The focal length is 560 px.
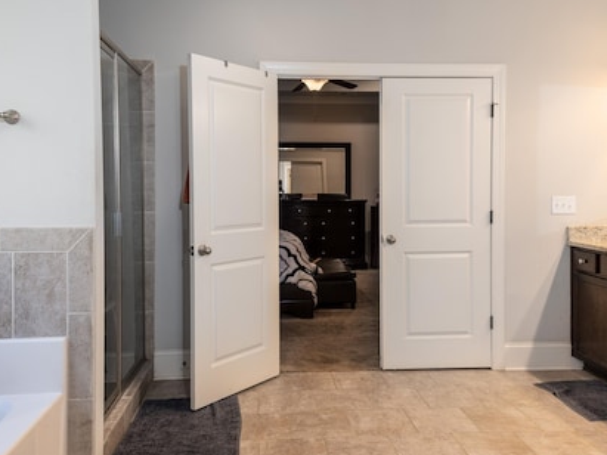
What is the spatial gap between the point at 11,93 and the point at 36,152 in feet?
0.76

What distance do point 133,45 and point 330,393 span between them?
8.24 ft

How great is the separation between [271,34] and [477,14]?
1.40 metres

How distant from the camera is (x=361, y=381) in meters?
3.58

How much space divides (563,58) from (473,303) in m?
1.79

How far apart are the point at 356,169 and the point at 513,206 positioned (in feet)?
16.5

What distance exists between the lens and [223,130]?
326 cm

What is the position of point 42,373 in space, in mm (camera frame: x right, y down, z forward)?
(-953, 531, 2108)

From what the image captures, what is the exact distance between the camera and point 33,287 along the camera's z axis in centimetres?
213

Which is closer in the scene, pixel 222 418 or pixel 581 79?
pixel 222 418

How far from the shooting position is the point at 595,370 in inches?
138

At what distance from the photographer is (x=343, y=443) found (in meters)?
2.70

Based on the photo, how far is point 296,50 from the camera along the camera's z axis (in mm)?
3656

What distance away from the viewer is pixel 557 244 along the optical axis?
3.75 meters

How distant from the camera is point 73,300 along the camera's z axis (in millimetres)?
2131

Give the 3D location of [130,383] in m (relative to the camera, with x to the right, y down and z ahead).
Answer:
(-0.97, 0.88, 3.24)

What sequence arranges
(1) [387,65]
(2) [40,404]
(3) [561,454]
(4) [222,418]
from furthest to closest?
(1) [387,65]
(4) [222,418]
(3) [561,454]
(2) [40,404]

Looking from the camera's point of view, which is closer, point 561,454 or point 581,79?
point 561,454

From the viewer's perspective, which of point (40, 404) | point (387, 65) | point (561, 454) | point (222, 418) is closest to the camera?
point (40, 404)

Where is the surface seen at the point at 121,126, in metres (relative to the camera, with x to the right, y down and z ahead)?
(-0.99, -0.56, 3.10)

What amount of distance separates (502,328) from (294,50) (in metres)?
2.35

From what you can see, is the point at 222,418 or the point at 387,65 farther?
the point at 387,65

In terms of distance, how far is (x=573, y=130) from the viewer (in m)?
3.71
